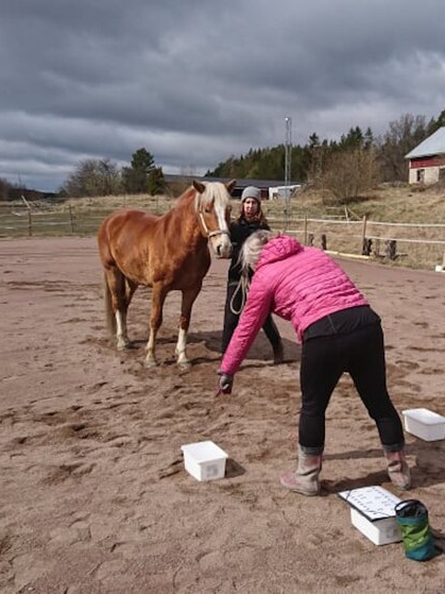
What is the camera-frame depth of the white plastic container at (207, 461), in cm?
321.3
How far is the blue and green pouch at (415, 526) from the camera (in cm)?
246.3
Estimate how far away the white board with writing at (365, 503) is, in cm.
270.6
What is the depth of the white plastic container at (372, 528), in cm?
258.6
